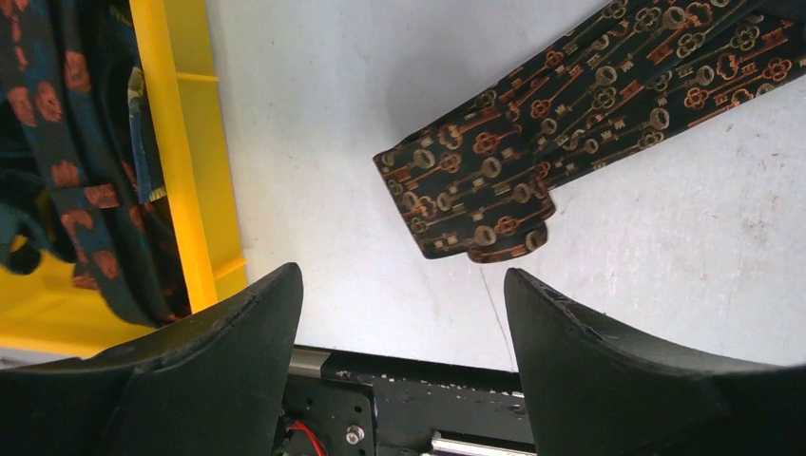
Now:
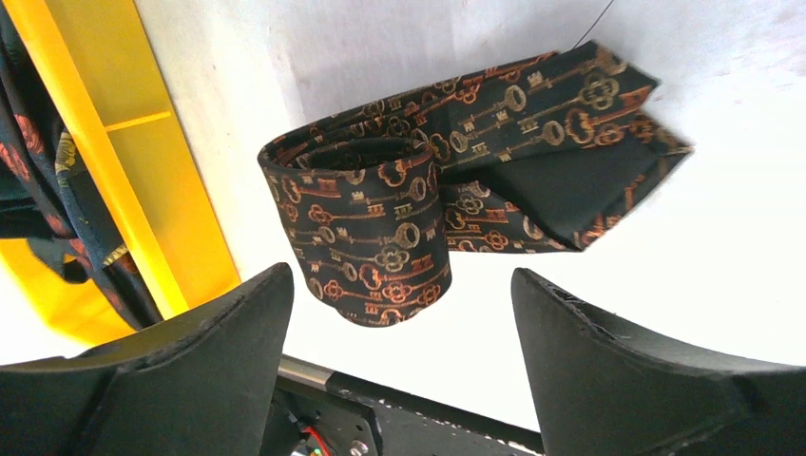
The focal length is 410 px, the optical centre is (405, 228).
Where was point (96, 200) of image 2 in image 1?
[152, 136]
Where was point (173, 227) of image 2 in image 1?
[204, 184]
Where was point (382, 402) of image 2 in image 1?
[384, 376]
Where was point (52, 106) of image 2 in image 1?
[105, 53]
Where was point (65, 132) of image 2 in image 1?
[137, 67]
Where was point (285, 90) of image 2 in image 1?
[344, 64]
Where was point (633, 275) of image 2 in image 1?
[622, 210]
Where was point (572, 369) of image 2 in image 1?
on the gripper
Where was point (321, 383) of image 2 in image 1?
[315, 369]
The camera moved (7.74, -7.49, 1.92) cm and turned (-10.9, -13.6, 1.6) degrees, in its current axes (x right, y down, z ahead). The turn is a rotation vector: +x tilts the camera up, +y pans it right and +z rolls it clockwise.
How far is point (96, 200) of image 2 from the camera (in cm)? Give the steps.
Same point in image 1: (152, 136)
Lens distortion: small
Without the rotation = (152, 136) rotated by (10.9, 13.6, -1.6) degrees = (258, 70)
Disparity in x = 258 - 96 = 162 px
Pixels from centre = 258 - 405 = -147 px
Depth = (focal length * move right - pixels from centre * move ahead) / disparity = (410 * 7.74 - (-147) * 1.92) / 162 = (3173.4 - (-282.24)) / 162 = 3455.64 / 162 = 21.3 cm
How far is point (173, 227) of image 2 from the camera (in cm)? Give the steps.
Same point in image 1: (204, 184)
Lens distortion: small
Without the rotation = (204, 184) rotated by (10.9, 13.6, -1.6) degrees = (307, 113)
Disparity in x = 307 - 173 = 134 px
Pixels from centre = 307 - 405 = -98 px
Depth = (focal length * move right - pixels from centre * move ahead) / disparity = (410 * 7.74 - (-98) * 1.92) / 134 = (3173.4 - (-188.16)) / 134 = 3361.56 / 134 = 25.1 cm
